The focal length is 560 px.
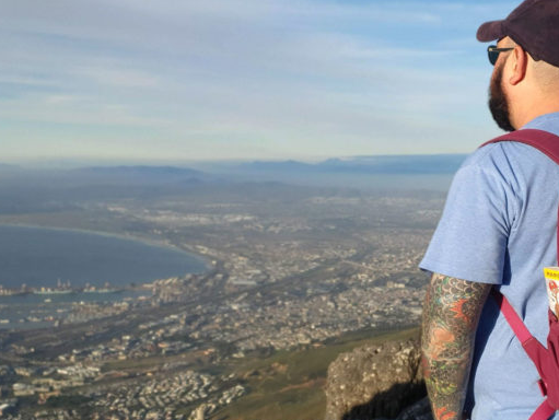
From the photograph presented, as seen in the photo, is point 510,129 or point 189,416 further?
point 189,416

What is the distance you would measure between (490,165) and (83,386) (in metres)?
48.4

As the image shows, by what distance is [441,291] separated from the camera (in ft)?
7.72

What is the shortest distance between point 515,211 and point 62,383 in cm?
4988

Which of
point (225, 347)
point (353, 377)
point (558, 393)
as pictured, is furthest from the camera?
point (225, 347)

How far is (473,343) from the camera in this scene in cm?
241

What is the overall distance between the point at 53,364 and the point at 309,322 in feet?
102

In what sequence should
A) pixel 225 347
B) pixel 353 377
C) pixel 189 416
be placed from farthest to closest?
pixel 225 347, pixel 189 416, pixel 353 377

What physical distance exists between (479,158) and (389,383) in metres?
15.3

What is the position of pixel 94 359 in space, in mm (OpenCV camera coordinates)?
(-18408, 14877, 54098)

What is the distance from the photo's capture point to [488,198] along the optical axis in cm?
224

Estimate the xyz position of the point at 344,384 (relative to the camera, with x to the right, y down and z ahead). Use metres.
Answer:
(2.01, 5.48, 17.32)

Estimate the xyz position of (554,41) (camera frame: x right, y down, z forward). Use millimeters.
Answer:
(1115, -684, 2368)

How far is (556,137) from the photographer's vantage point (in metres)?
2.31

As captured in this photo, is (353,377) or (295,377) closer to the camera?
(353,377)

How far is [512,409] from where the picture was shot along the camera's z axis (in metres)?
2.34

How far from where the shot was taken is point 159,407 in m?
39.3

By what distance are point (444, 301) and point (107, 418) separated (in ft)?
128

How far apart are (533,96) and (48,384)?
50389 mm

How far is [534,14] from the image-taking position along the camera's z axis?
2.43 meters

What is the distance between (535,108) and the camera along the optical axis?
2529 mm

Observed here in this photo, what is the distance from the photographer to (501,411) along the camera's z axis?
7.77ft

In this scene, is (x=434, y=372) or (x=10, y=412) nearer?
(x=434, y=372)
